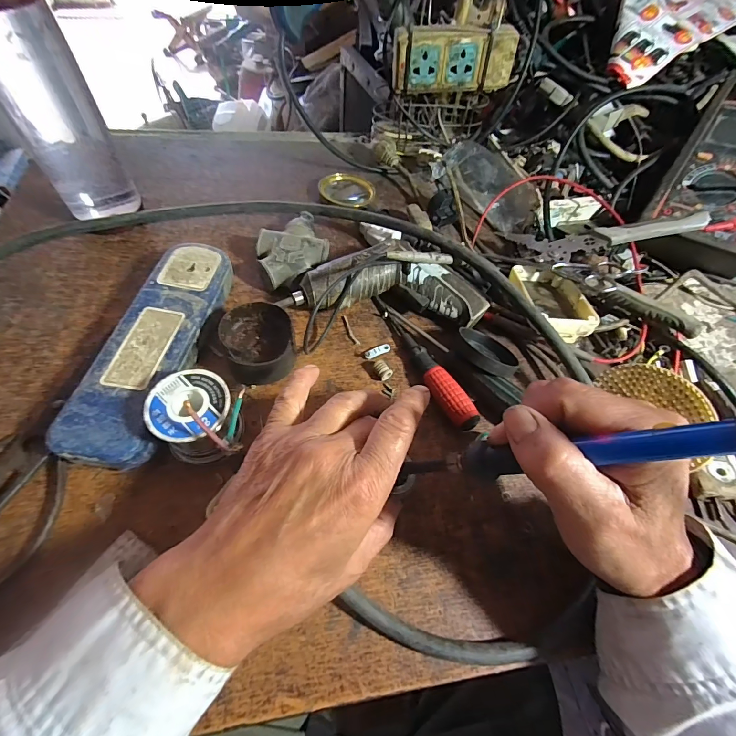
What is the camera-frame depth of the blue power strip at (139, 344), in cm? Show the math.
Edge pixels: (223, 251), (82, 463)
True span across the view ≈ 20.5 cm
Apparent span = √((223 − 82)² + (463 − 251)²) = 255 px
Focal length ≈ 360 px
Depth = focal length × true span ÷ apparent span = 360 × 20.5 ÷ 255 = 28.9 cm
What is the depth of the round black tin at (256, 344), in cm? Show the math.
Edge pixels: (256, 302), (256, 385)
True span across the view ≈ 7.0 cm
Apparent span = 385 − 302 = 83 px
Depth = focal length × true span ÷ apparent span = 360 × 7.0 ÷ 83 = 30.4 cm
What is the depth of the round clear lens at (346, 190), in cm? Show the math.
Edge pixels: (317, 185), (375, 194)
True span across the view ≈ 7.0 cm
Apparent span = √((375 − 317)² + (194 − 185)²) = 59 px
Depth = focal length × true span ÷ apparent span = 360 × 7.0 ÷ 59 = 42.7 cm
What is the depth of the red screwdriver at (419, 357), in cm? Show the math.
Edge pixels: (373, 300), (474, 427)
True span across the view ≈ 14.4 cm
Apparent span = √((474 − 373)² + (427 − 300)²) = 162 px
Depth = focal length × true span ÷ apparent span = 360 × 14.4 ÷ 162 = 32.0 cm
